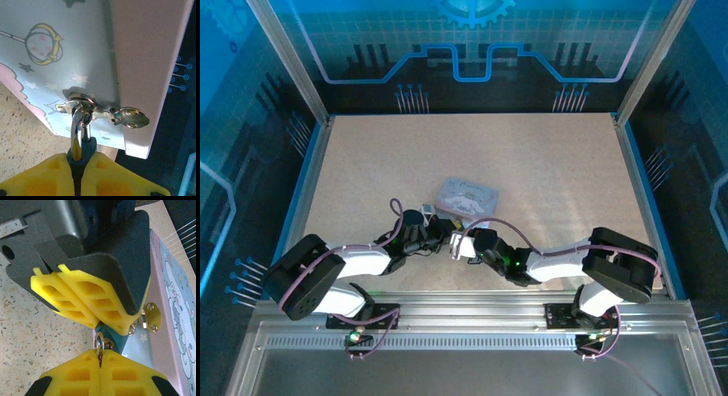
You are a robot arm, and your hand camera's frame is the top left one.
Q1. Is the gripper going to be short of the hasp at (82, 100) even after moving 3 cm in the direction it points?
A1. no

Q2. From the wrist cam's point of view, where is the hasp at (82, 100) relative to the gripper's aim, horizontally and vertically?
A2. right 0.2 cm; up 2.5 cm

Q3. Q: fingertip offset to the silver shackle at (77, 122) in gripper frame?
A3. left 0.0 cm; up 2.1 cm; forward 0.5 cm

